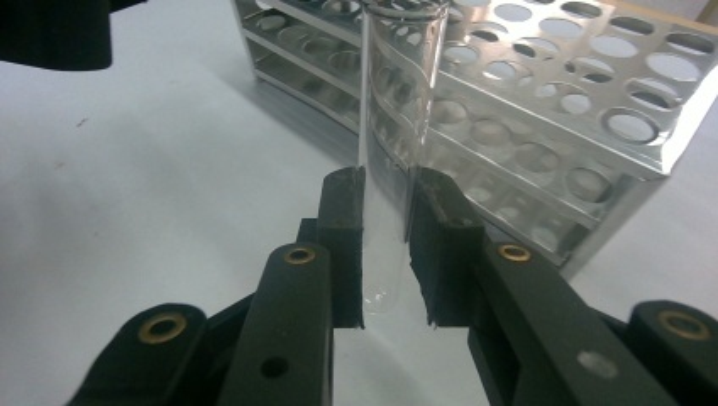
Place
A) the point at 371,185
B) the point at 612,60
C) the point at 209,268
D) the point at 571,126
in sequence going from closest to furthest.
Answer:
the point at 371,185
the point at 571,126
the point at 612,60
the point at 209,268

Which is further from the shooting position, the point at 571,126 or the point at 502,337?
the point at 571,126

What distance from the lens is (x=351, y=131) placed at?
0.776 feet

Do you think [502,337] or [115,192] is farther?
[115,192]

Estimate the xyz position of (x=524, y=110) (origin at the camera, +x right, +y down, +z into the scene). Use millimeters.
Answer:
(59, -33, 132)

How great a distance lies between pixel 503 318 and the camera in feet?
0.208

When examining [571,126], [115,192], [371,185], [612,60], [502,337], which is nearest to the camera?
[502,337]

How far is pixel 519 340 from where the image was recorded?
0.058 meters

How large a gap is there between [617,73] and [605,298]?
0.313ft

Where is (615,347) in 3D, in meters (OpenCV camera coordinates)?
(0.036, 0.020, 0.051)

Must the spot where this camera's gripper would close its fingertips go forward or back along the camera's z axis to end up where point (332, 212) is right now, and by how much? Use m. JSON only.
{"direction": "back", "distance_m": 0.029}

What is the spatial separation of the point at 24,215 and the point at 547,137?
26.3cm

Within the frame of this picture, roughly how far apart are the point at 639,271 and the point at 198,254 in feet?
0.689

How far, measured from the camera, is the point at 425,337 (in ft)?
0.506

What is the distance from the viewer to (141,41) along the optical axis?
316 millimetres

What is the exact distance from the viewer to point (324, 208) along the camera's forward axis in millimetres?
85

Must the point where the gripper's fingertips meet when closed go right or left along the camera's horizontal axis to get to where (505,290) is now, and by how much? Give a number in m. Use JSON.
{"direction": "right", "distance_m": 0.017}

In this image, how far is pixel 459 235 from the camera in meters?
0.077

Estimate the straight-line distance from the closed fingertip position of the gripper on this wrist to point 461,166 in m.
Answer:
0.082

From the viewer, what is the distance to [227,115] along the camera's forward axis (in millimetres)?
250

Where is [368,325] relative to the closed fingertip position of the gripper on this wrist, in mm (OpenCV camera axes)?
(-5, 46, 46)

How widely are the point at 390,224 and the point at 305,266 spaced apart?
0.032 meters

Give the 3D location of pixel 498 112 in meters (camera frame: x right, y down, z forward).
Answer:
(0.053, -0.034, 0.139)

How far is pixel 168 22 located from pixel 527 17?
314mm

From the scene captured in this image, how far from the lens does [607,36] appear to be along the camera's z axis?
6.18 inches

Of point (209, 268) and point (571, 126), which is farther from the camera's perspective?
point (209, 268)

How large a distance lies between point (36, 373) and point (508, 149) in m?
0.217
